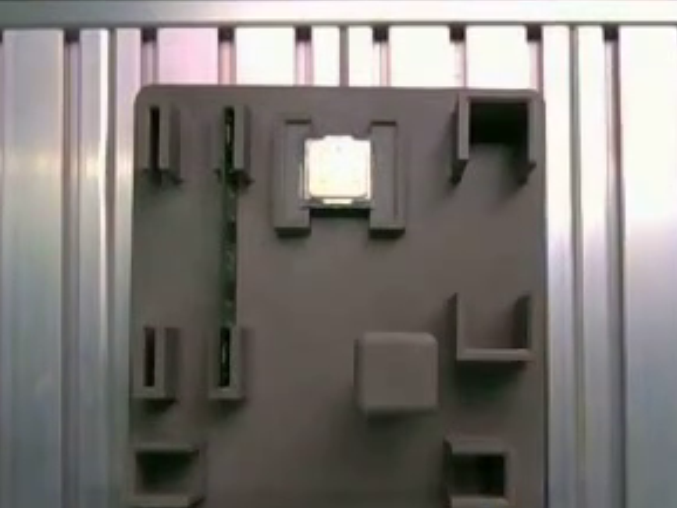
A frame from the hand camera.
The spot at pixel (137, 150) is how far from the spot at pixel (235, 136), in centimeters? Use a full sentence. Measured point to point, the spot at pixel (235, 136) and the spot at pixel (137, 150) are 5.1 cm apart.
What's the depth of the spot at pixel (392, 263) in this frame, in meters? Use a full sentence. The z-distance from the camera to the spot at pixel (392, 263) is 0.464 m.
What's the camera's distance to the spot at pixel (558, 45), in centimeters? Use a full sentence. The depth of the spot at pixel (558, 45) is 48.6 cm.
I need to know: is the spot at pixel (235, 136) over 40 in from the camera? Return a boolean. false
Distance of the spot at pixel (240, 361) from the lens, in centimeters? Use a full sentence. The camera is separated from the spot at pixel (240, 361) by 44.2 cm.
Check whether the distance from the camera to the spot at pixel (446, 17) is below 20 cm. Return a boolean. false
